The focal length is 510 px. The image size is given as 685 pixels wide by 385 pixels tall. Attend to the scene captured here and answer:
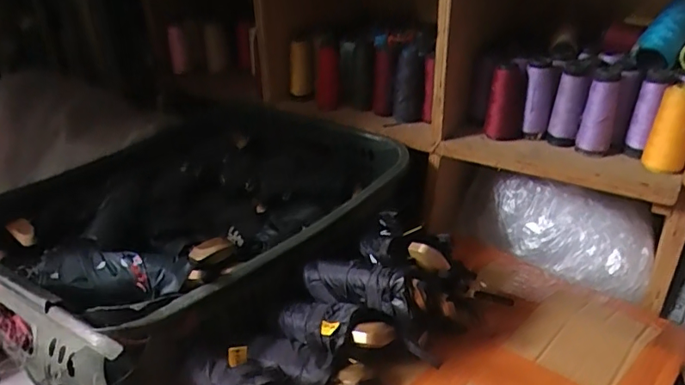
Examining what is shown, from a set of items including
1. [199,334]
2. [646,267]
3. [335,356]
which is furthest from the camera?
[646,267]

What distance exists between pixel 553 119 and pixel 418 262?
0.345m

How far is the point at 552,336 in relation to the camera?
22.93 inches

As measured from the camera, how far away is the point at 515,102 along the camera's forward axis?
0.767m

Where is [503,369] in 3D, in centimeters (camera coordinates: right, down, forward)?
(17.1, 18.8, 54.4)

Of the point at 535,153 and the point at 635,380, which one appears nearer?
the point at 635,380

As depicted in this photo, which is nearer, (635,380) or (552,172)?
(635,380)

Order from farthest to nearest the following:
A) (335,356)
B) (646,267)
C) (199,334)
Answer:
(646,267)
(199,334)
(335,356)

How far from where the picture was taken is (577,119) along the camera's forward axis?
74.1cm

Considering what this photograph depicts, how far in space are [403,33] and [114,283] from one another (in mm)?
664

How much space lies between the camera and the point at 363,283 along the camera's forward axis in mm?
549

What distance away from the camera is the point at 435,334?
0.588 m

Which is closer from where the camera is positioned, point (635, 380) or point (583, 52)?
point (635, 380)

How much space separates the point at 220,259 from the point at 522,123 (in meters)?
0.482

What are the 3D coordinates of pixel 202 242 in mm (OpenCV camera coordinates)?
(-164, 59, 603)

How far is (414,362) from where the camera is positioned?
0.541 meters

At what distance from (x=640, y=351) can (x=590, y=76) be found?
0.362 meters

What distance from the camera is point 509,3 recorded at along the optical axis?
807 millimetres

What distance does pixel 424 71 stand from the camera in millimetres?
833

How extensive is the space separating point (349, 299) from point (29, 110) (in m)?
0.679

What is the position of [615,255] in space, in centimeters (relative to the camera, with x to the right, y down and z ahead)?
(40.3, 9.3, 75.8)

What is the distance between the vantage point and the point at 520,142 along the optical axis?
775 mm

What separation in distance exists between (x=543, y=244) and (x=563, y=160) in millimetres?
155
